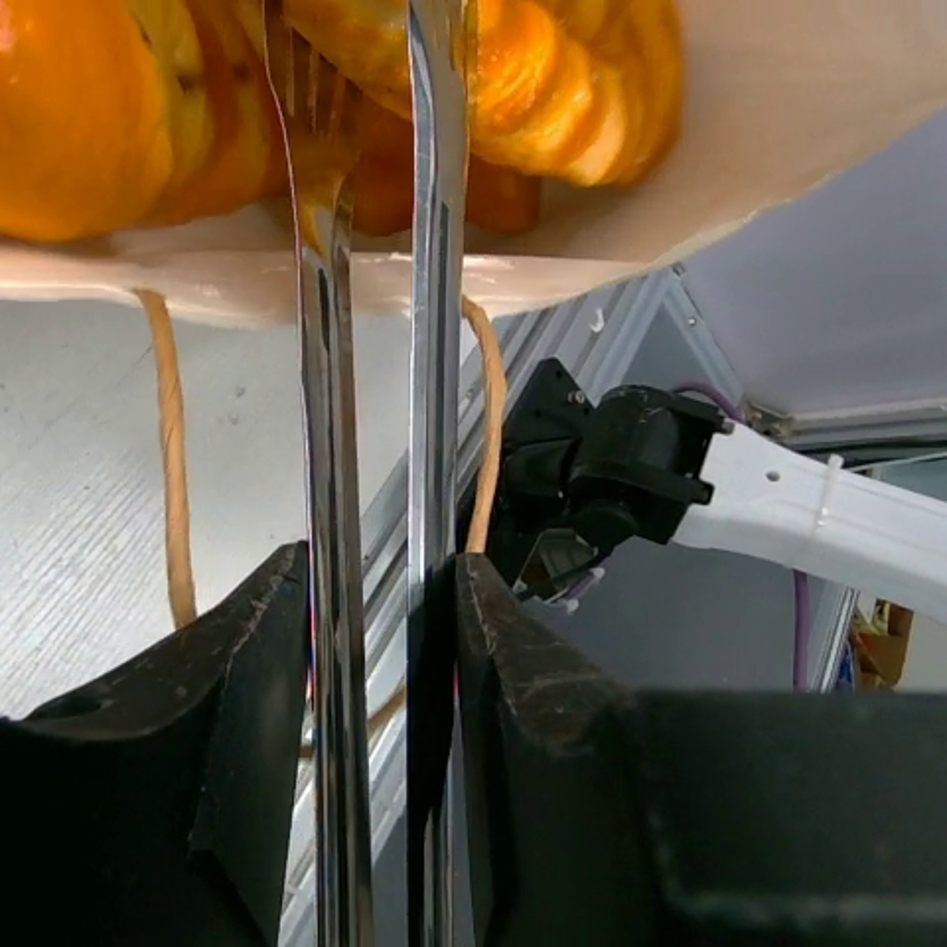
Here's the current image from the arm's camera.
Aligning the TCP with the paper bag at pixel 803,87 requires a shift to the right.
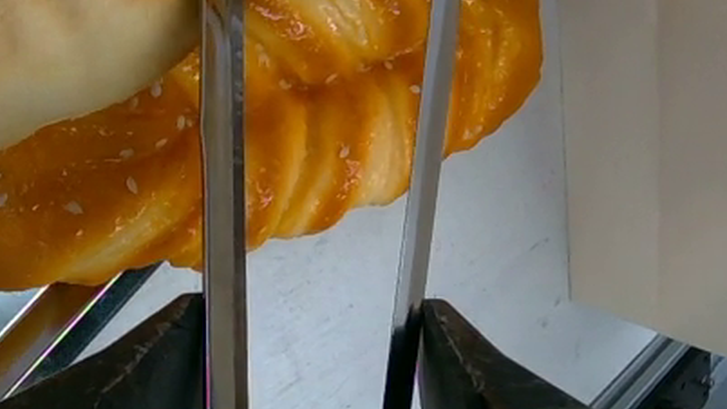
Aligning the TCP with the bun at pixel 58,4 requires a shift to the left.
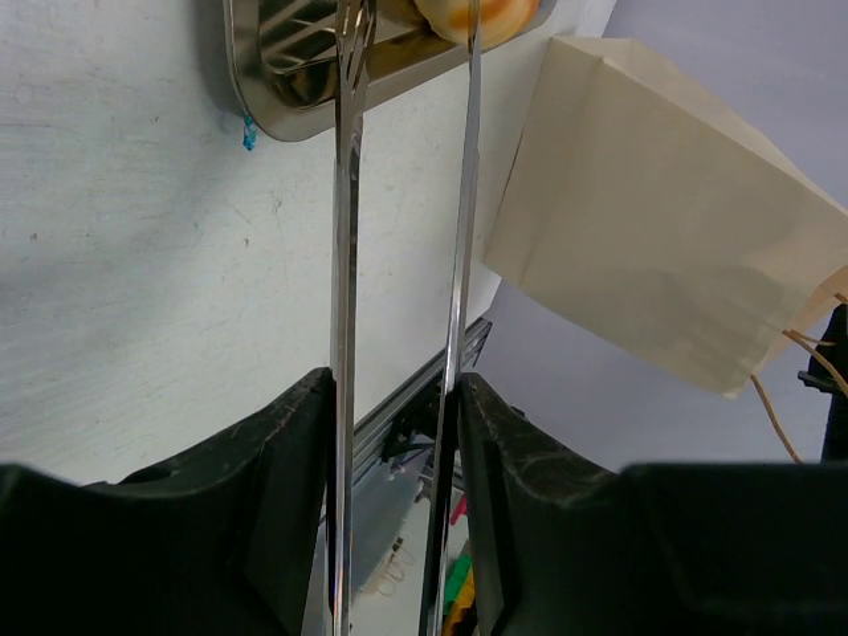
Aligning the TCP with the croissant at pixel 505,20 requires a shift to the right.
